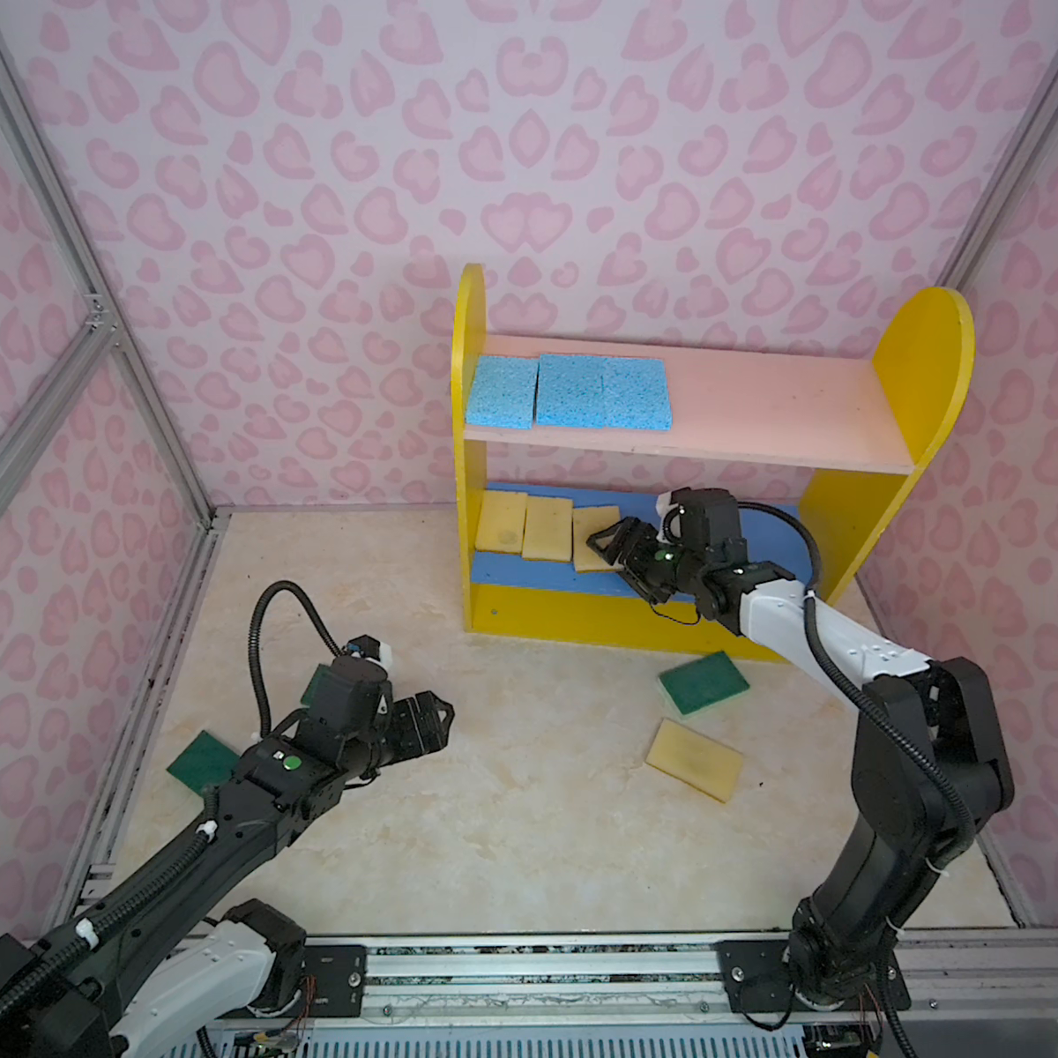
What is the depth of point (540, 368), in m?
0.794
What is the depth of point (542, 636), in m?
1.027
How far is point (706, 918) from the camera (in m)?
0.794
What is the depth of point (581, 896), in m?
0.812
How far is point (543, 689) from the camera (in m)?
0.990
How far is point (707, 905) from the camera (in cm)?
80.8
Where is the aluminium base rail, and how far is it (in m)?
(659, 986), 0.752 m
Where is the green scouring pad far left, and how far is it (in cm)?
(203, 758), 89.9 cm
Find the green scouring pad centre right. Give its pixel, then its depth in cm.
(691, 686), 98.0 cm
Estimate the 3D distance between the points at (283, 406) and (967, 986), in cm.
120.3
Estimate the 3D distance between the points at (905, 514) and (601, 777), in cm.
66.7
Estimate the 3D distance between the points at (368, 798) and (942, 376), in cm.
82.1
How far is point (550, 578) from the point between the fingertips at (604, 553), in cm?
8.4
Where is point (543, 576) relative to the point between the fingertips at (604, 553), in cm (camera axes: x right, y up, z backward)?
-8.4, -3.3, -2.3
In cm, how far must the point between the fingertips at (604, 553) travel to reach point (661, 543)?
11.2
